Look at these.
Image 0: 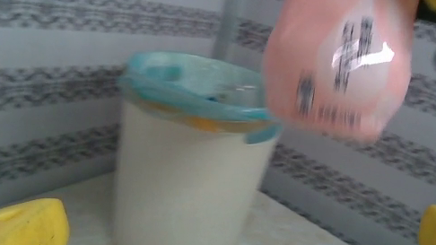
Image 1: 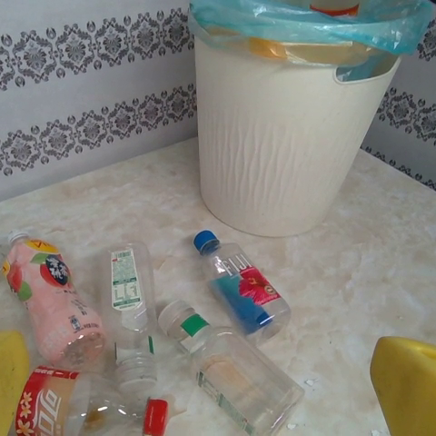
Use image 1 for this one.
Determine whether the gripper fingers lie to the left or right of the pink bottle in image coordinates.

right

